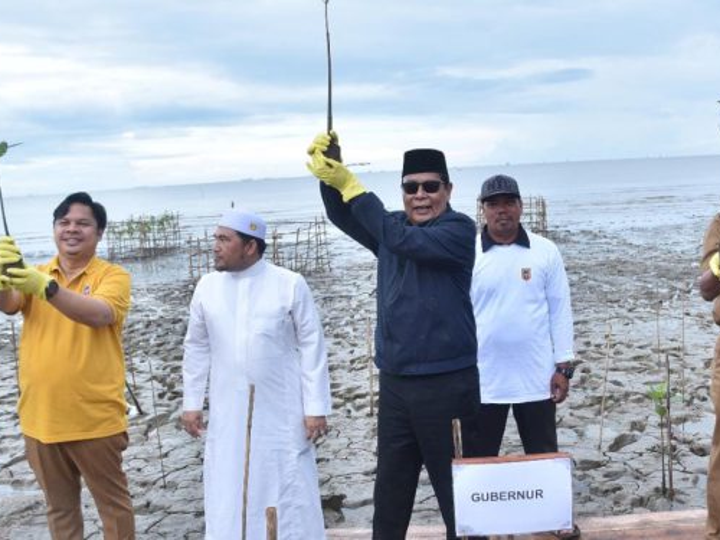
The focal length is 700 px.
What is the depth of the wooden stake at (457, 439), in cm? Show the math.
Edges: (456, 418), (458, 459)
Real size ≈ 15.6 cm
Size in the image = sqrt((458 - 456)^2 + (459 - 418)^2) = 41 px
Distance = focal length * real size / size in the image = 700 * 15.6 / 41 = 266.3 cm
